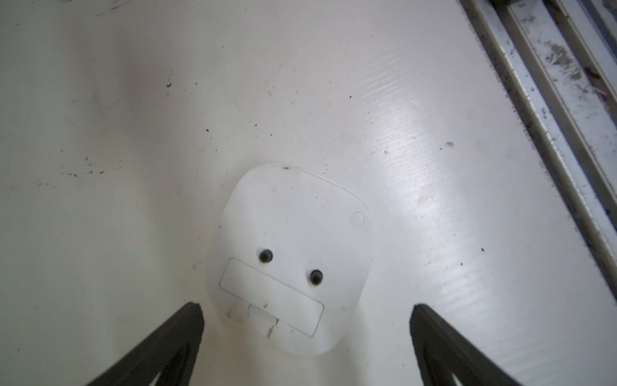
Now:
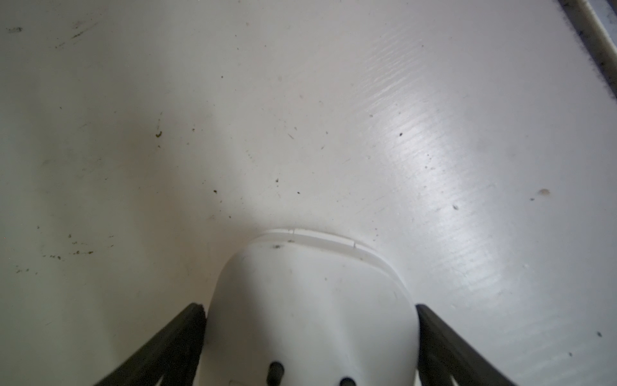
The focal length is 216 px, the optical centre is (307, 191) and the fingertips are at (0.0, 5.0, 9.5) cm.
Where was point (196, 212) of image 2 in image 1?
[191, 144]
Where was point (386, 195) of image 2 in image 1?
[336, 140]
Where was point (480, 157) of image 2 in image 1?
[406, 116]
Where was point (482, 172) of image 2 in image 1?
[407, 127]
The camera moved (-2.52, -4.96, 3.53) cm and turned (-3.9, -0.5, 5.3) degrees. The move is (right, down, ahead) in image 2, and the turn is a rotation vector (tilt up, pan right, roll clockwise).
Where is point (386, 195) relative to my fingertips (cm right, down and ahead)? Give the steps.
Same point in image 1: (336, 140)
Lens distortion: small
Corrected for the turn = (336, 140) rotated by (3.9, 0.5, -5.3) degrees = (333, 122)
Disparity in y = 122 - 195 = -73 px
Pixels from centre = 122 - 191 = -69 px
Depth = (focal length × move down - pixels from centre × move ahead) / disparity = (216 × (-4.96) - (-69) × 3.53) / (-73) = (-1071.36 - (-243.57)) / (-73) = -827.79 / (-73) = 11.3 cm
Right of the camera = (x - centre x) × depth / focal length = (386 - 307) × 11.3 / 216 = 4.1 cm
Down from the camera = (y - centre y) × depth / focal length = (195 - 191) × 11.3 / 216 = 0.2 cm
From the fingertips = (right, down, depth) - fingertips = (4.1, 0.2, 11.3) - (0.0, 5.0, 9.5) = (4.1, -4.8, 1.8) cm
Between the fingers? no
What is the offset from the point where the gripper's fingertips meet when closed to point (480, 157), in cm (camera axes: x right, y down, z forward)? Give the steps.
Same point in image 1: (406, 116)
Lens distortion: small
Corrected for the turn = (406, 116) rotated by (3.9, 0.5, -5.3) degrees = (403, 89)
Disparity in x = 403 - 480 = -77 px
Pixels from centre = 403 - 307 = 96 px
Depth = (focal length × move right - pixels from centre × move ahead) / disparity = (216 × (-2.52) - 96 × 3.53) / (-77) = (-544.32 - 338.88) / (-77) = -883.2 / (-77) = 11.5 cm
Right of the camera = (x - centre x) × depth / focal length = (480 - 307) × 11.5 / 216 = 9.2 cm
Down from the camera = (y - centre y) × depth / focal length = (157 - 191) × 11.5 / 216 = -1.8 cm
From the fingertips = (right, down, depth) - fingertips = (9.2, -1.8, 11.5) - (0.0, 5.0, 9.5) = (9.2, -6.8, 2.0) cm
Between the fingers? no
